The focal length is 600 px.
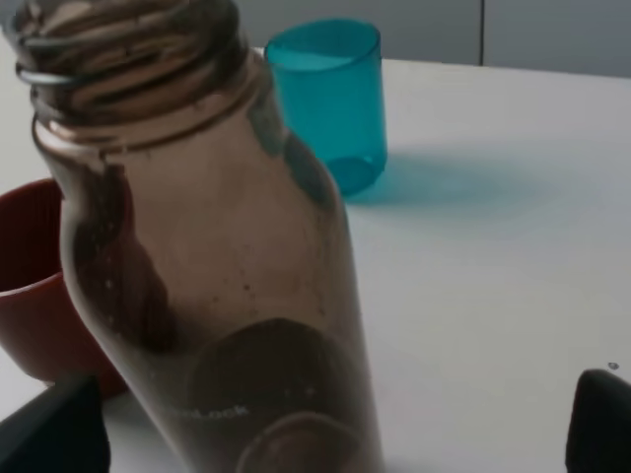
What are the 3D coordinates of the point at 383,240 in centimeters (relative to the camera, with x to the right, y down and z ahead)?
(3.9, 0.2, 35.3)

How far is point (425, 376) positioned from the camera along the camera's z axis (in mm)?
285

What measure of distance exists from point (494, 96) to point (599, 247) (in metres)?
0.165

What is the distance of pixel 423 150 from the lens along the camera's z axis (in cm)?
41.2

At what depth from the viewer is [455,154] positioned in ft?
1.328

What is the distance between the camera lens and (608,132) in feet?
1.311

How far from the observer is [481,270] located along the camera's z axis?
328mm

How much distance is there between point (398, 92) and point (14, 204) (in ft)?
0.960

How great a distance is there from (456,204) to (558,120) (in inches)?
4.39

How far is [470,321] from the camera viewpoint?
304 millimetres

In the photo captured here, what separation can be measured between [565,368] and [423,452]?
0.078m

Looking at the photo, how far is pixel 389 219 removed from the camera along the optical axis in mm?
366

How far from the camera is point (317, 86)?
0.334m

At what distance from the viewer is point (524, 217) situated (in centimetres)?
35.3

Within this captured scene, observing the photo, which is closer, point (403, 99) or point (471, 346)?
point (471, 346)

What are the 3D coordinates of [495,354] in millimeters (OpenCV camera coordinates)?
(85, 56, 288)

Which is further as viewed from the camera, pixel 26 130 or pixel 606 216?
pixel 26 130

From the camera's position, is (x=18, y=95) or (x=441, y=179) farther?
(x=18, y=95)

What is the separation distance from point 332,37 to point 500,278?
0.185m

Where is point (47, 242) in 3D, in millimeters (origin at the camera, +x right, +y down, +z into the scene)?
(-134, 2, 300)

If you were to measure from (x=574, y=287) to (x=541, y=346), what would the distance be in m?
0.043
